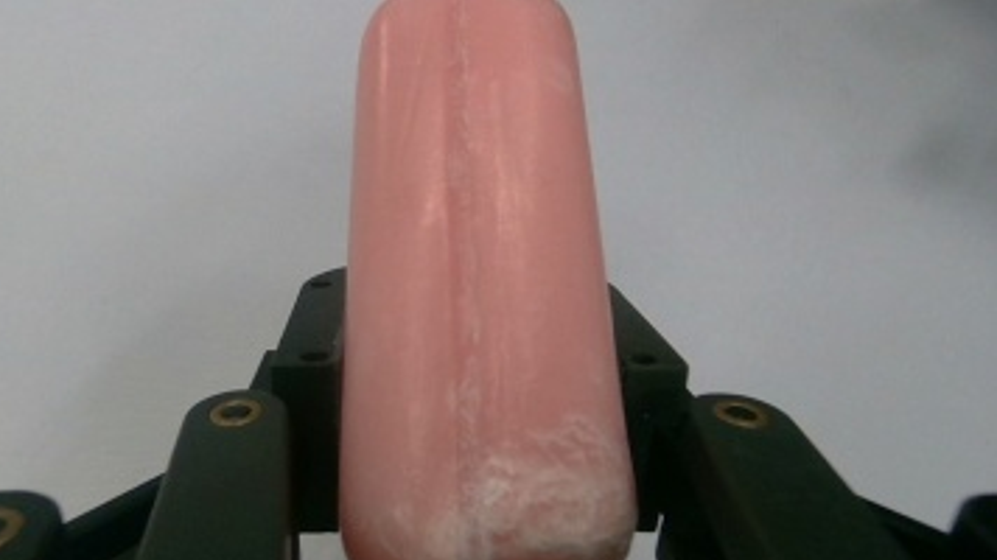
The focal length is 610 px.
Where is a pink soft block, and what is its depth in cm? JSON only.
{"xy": [491, 513], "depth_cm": 6.9}
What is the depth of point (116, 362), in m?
0.164
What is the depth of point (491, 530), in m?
0.068
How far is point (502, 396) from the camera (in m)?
0.073
